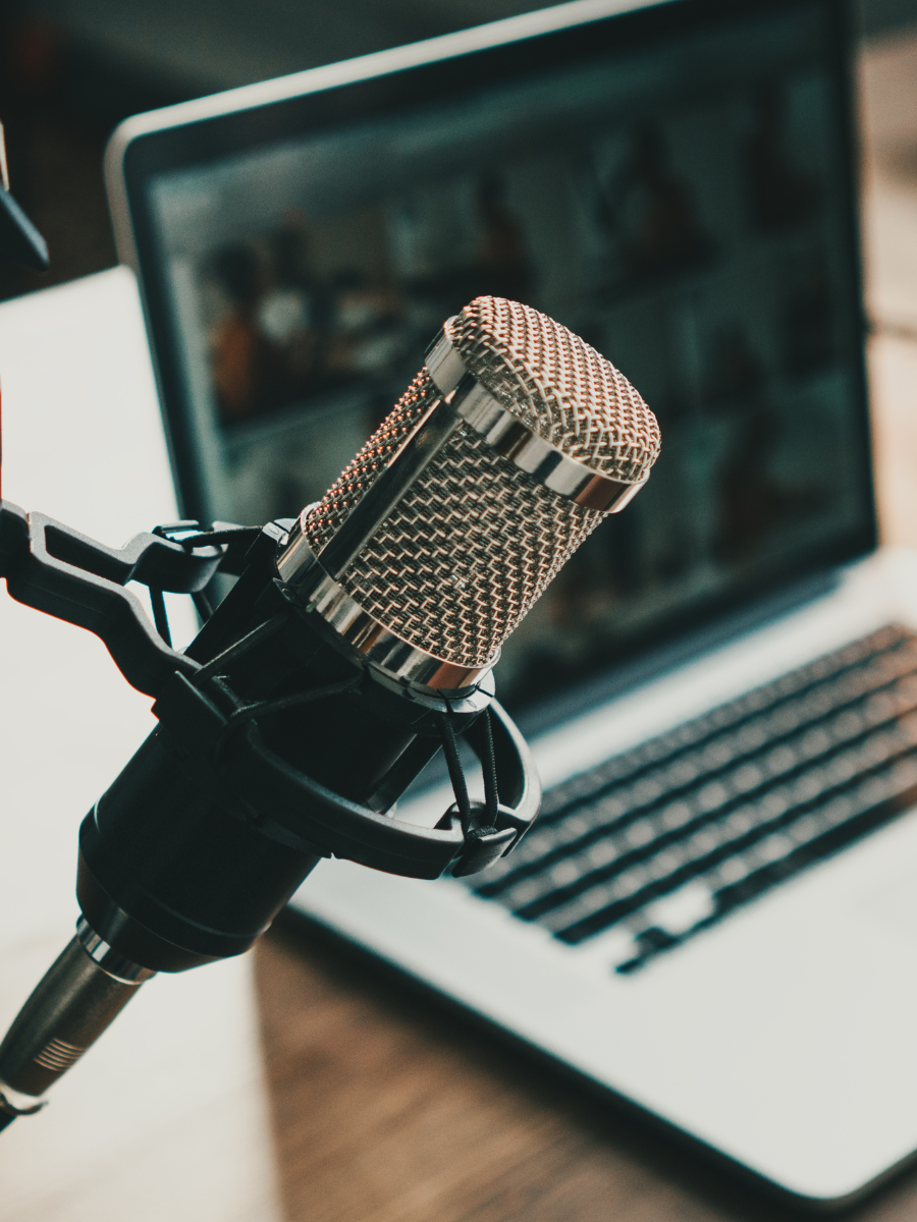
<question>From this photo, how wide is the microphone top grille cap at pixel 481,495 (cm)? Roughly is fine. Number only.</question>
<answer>4</answer>
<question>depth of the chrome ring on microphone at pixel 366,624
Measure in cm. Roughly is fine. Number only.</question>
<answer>42</answer>
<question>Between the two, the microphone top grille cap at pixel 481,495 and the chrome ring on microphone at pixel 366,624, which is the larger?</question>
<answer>microphone top grille cap</answer>
